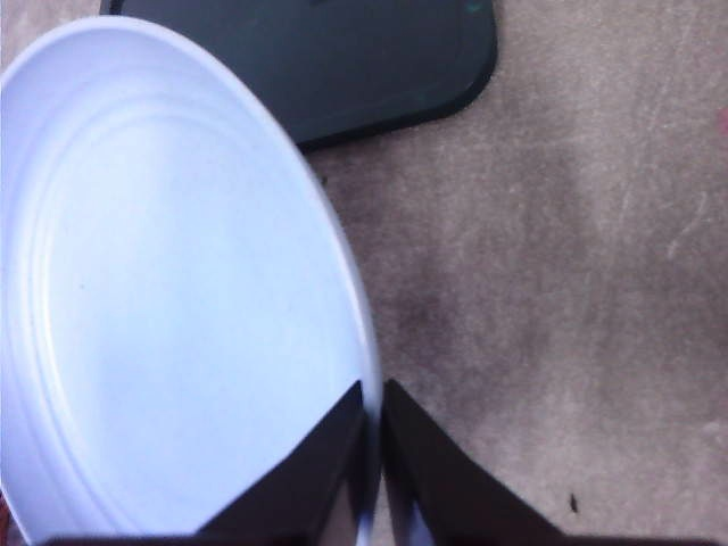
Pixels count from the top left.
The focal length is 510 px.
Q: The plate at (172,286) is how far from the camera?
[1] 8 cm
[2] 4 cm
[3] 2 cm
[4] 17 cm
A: 4
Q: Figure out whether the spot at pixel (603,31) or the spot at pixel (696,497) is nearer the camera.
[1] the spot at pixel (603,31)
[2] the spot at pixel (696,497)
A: 2
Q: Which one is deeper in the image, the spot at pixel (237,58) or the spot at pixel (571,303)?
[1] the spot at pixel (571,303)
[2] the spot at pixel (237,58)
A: 2
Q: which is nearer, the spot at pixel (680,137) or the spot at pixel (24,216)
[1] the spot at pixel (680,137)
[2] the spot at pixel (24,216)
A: 1
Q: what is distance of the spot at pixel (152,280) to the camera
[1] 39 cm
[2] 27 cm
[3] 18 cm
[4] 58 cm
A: 3
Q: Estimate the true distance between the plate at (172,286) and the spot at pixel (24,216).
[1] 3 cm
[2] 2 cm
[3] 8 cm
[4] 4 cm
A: 3
